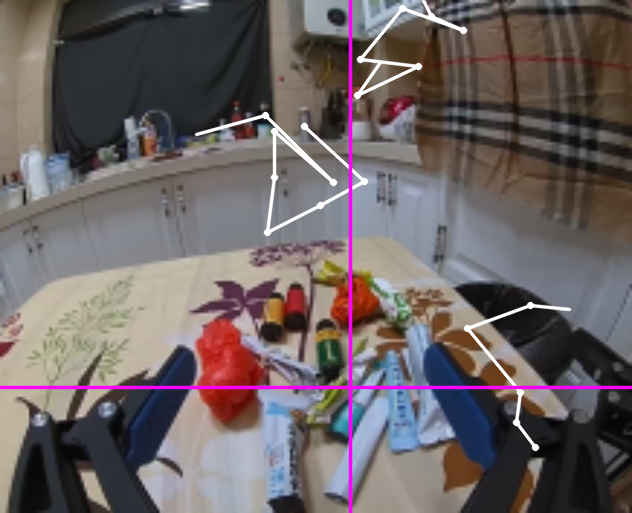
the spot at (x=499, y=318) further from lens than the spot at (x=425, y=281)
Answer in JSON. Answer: {"estimate": true}
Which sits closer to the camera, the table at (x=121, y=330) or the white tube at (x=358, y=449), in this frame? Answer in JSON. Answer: {"estimate": "white tube"}
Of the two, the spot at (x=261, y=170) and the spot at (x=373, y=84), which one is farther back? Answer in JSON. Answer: {"estimate": "spot at (x=373, y=84)"}
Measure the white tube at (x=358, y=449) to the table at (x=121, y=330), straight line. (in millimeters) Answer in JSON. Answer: {"estimate_mm": 302}
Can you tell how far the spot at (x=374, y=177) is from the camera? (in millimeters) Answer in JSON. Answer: {"estimate_mm": 1074}
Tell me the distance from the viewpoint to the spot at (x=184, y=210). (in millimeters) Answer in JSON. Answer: {"estimate_mm": 1060}
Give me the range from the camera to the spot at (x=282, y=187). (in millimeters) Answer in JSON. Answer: {"estimate_mm": 1176}
